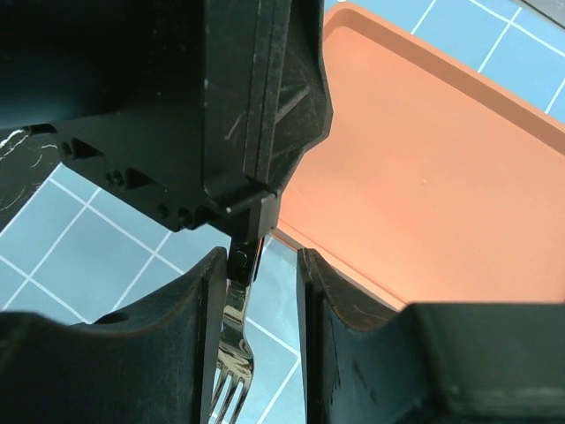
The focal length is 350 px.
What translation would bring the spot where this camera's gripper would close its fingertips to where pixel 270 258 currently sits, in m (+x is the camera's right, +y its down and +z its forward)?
(-0.004, 0.023, 0.174)

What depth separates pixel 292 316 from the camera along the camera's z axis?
31.5 cm

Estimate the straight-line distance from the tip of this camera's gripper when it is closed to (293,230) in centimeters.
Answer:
14.8

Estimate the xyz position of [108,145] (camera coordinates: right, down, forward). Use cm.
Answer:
(-3.6, -1.4, 7.1)

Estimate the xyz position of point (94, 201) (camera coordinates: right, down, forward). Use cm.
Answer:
(-17.9, -1.3, 32.8)

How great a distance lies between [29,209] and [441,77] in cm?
41.7

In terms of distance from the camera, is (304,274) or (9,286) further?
(9,286)

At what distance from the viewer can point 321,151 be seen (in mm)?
327

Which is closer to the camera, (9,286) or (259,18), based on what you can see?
(259,18)

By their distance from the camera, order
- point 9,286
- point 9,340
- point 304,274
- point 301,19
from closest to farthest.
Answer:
point 9,340 → point 301,19 → point 304,274 → point 9,286

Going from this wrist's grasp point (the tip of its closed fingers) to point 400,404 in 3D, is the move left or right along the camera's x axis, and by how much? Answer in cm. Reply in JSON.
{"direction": "right", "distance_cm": 2.3}

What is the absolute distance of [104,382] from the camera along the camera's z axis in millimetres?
45

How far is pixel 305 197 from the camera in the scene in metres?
0.319

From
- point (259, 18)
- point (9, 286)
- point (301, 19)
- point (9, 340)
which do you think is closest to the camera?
point (9, 340)

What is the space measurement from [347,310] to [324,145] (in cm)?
26.6

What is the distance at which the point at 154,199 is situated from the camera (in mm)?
75

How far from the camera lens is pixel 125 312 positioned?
0.262 feet

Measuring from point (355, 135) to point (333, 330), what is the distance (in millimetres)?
288

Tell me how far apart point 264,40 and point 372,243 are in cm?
27.2

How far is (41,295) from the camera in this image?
31.1 cm

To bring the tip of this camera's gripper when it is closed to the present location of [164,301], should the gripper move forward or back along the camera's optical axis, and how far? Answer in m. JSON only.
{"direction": "back", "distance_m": 0.063}

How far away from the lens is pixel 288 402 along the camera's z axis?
0.302m

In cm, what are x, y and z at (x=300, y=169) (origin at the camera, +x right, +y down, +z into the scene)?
(1.6, -4.3, 32.3)

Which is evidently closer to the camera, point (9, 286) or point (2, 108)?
point (2, 108)

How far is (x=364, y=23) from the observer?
13.27 inches

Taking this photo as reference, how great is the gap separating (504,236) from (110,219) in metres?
0.366

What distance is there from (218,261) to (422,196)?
0.253 meters
